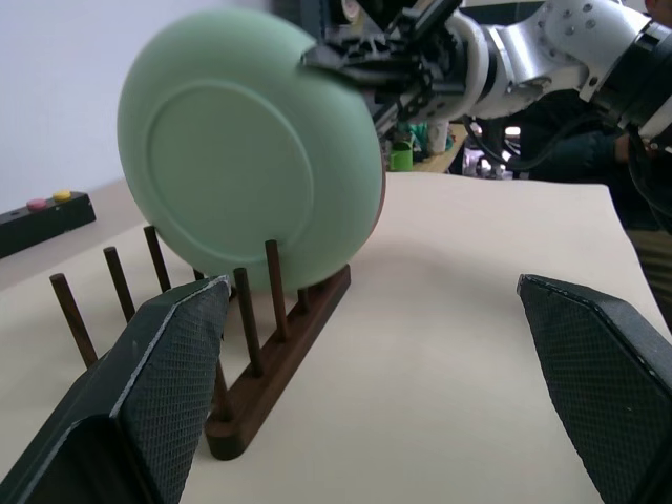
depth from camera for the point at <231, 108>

25.0 cm

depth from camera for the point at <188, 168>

27.8 cm

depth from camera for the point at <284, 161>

25.6 cm

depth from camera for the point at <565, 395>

8.1 cm

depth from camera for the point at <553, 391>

8.5 cm

